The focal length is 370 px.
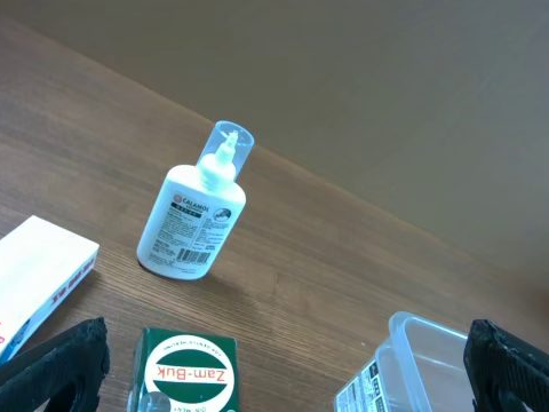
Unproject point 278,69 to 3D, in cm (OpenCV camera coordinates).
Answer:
(0.6, -20.3, 55.1)

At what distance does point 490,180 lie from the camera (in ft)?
2.04

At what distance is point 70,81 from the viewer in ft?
1.58

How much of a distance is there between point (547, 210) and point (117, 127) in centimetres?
71.4

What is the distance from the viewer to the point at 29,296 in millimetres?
221

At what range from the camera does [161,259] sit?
0.30 m

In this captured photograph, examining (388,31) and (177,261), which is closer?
(177,261)

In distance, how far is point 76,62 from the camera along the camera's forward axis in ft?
1.73

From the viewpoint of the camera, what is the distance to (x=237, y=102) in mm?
583

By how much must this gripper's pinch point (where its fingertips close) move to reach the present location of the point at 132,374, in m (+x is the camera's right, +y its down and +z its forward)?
(-0.095, 0.075, 0.148)

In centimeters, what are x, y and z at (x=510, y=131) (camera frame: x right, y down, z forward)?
(37.6, -11.9, 57.2)

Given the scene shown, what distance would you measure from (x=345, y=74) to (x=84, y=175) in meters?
0.38

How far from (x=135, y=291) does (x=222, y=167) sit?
119 millimetres

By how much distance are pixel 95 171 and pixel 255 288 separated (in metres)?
0.20

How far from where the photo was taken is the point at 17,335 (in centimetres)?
20.5

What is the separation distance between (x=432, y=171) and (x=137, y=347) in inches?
21.33

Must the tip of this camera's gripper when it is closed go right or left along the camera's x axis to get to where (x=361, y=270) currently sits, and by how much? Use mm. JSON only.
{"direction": "right", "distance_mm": 109}

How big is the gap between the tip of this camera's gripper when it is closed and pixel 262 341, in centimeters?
23.3

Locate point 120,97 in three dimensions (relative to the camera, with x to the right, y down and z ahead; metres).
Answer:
(-0.210, -0.148, 0.515)

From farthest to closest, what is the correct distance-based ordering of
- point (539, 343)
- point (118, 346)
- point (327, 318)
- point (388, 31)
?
point (539, 343) → point (388, 31) → point (327, 318) → point (118, 346)

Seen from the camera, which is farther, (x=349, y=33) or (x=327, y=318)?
(x=349, y=33)

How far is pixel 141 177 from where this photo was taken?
40.4cm

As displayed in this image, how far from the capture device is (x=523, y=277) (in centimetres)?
73.2

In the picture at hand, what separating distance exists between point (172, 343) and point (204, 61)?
0.43 meters

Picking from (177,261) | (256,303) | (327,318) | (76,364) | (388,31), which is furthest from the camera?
(388,31)

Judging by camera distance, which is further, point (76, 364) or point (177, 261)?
point (177, 261)

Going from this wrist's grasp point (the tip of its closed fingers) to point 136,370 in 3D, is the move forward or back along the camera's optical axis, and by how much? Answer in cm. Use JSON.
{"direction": "forward", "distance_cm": 13.3}
